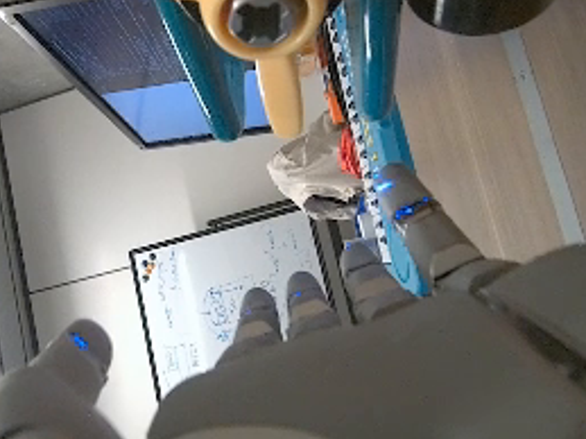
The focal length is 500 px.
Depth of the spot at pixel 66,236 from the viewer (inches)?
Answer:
89.4 inches
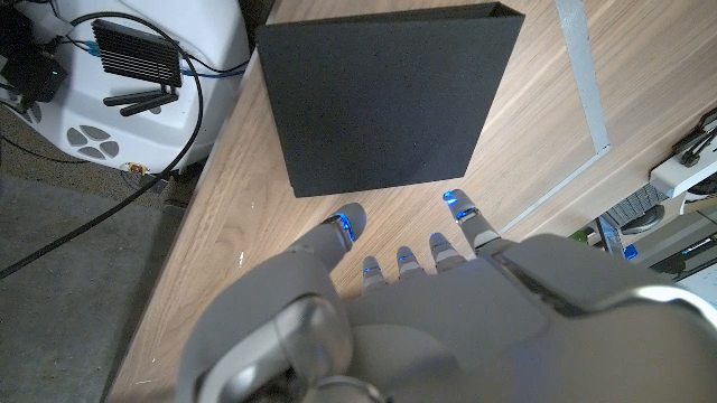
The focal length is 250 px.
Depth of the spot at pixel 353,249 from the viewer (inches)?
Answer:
13.8 inches
